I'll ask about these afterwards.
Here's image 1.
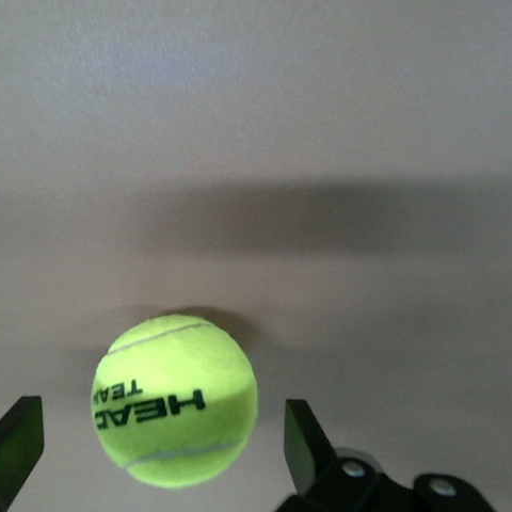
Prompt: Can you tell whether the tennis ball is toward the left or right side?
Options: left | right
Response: left

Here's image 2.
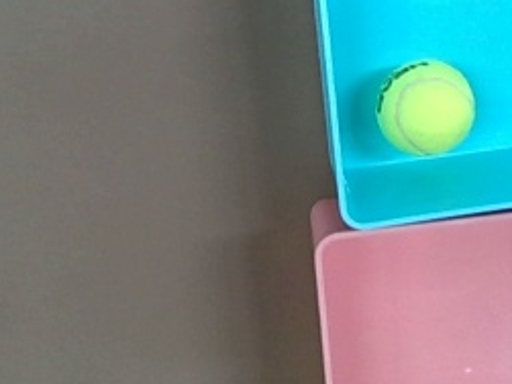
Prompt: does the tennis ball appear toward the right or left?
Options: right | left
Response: right

